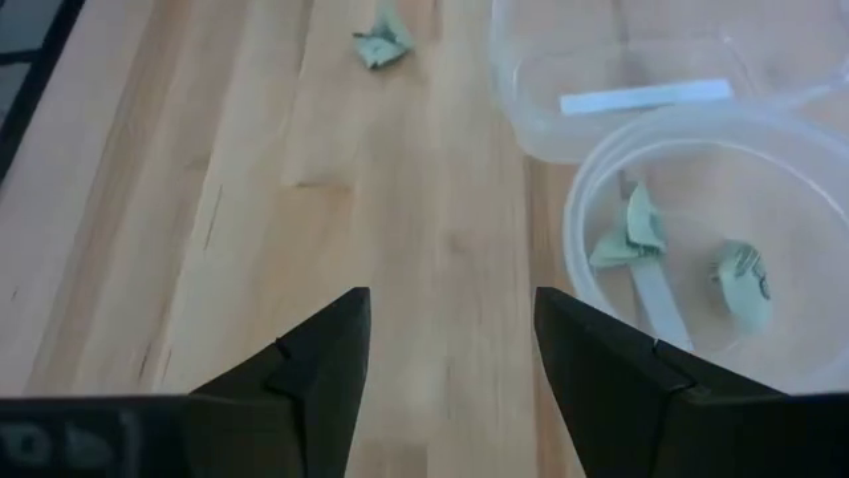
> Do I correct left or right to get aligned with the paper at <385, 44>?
left
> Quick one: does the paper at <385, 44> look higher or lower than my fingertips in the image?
higher
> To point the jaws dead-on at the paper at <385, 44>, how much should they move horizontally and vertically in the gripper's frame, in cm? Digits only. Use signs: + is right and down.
[-3.2, -7.3]
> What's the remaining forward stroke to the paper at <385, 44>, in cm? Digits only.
17.8
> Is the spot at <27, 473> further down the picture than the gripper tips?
yes
